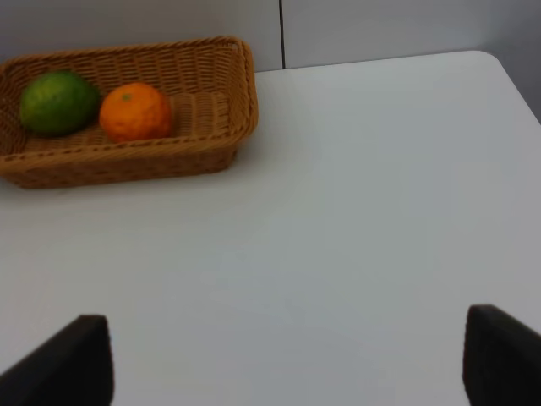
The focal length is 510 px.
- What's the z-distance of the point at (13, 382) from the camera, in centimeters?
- 8.8 cm
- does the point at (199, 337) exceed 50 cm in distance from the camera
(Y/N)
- N
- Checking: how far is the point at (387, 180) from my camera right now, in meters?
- 0.509 m
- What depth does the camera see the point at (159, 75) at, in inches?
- 23.6 in
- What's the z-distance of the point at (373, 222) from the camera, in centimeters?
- 47.4 cm
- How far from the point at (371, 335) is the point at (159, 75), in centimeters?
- 38.5 cm
